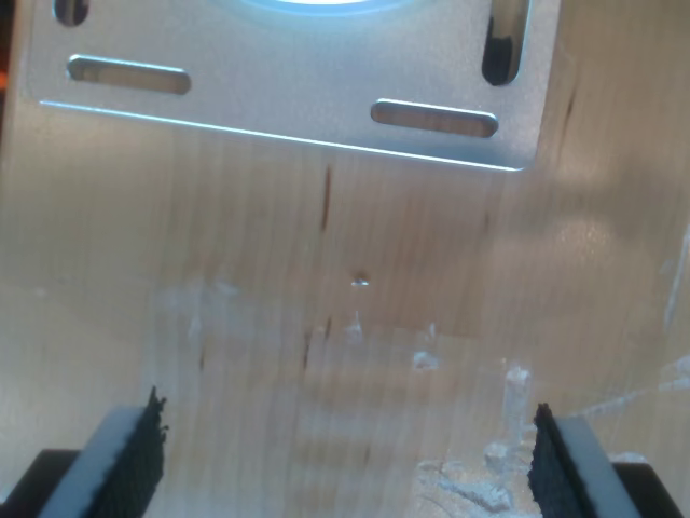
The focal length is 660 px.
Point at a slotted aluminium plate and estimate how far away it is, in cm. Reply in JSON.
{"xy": [291, 96], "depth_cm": 16.3}
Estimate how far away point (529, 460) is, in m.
0.176
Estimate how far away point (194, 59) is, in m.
0.163
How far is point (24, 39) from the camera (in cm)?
16.5
